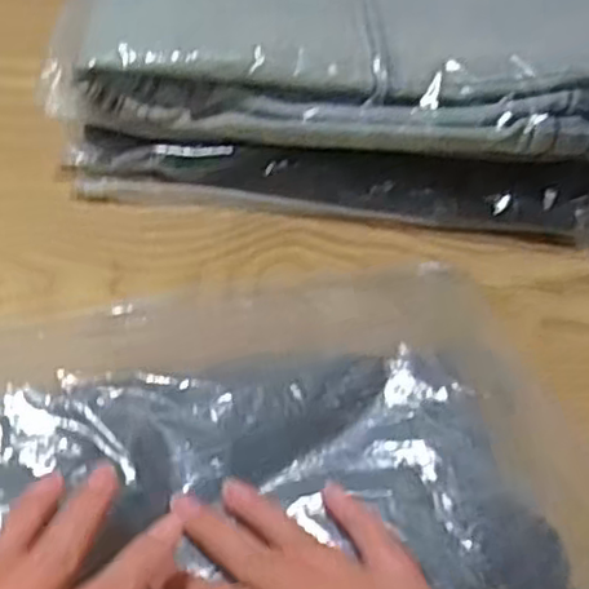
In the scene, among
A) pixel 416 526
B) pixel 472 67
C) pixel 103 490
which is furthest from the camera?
pixel 472 67

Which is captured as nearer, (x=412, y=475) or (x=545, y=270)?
(x=412, y=475)

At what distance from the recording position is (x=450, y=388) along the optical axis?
1.317 ft

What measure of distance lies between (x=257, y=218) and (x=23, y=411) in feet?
0.731

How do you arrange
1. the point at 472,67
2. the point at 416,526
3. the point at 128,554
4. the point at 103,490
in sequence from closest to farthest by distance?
the point at 128,554, the point at 103,490, the point at 416,526, the point at 472,67

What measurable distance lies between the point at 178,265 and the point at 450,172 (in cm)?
17.0

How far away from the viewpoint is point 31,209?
1.698 ft

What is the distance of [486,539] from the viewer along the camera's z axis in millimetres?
365

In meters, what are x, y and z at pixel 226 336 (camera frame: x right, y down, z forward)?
(-0.037, 0.023, 0.470)

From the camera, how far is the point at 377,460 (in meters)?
0.382

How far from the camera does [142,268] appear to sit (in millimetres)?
500

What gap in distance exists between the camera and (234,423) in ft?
1.255

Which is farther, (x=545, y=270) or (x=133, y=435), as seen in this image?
(x=545, y=270)

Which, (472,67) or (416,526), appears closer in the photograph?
(416,526)

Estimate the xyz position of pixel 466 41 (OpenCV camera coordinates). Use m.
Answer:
(0.100, -0.148, 0.537)

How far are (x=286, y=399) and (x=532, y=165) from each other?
0.249 meters

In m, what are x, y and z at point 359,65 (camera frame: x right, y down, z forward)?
(0.037, -0.132, 0.520)

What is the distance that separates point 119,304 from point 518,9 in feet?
0.983

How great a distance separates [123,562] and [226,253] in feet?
0.839

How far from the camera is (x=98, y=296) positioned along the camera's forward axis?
483 millimetres

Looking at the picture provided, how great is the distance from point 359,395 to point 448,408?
0.039 meters

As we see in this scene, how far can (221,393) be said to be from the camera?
38.8cm

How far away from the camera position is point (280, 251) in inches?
20.91
